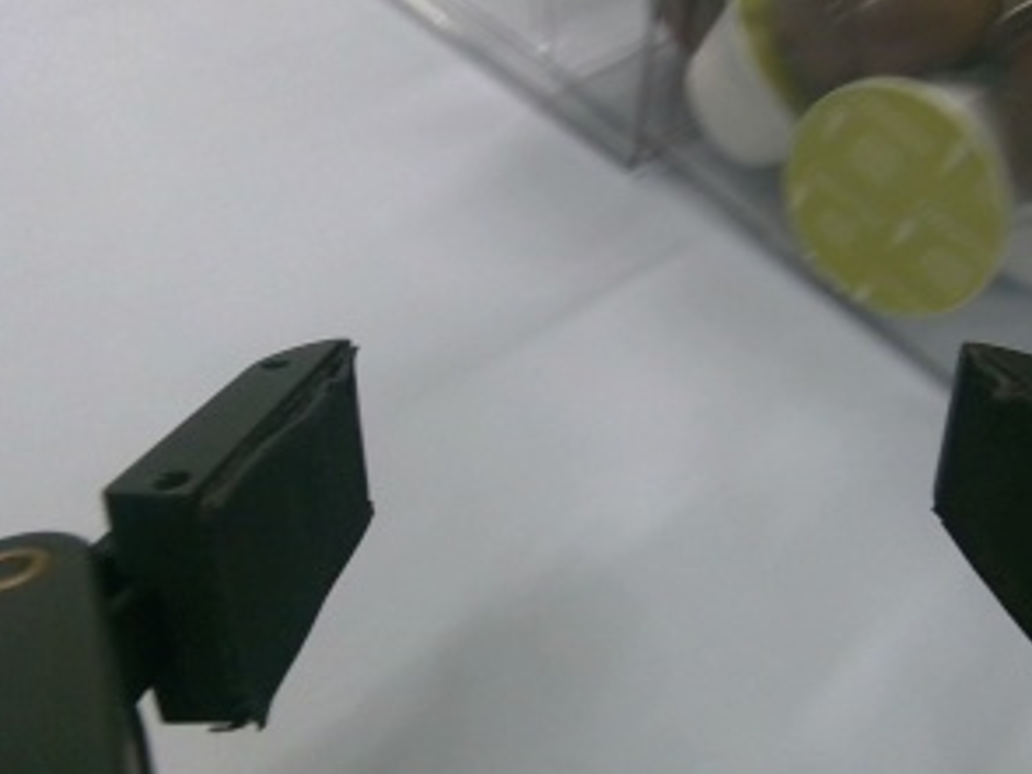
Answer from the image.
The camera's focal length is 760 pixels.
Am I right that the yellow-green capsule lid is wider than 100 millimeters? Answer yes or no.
No.
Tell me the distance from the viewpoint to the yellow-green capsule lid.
The camera is 160 millimeters from the yellow-green capsule lid.
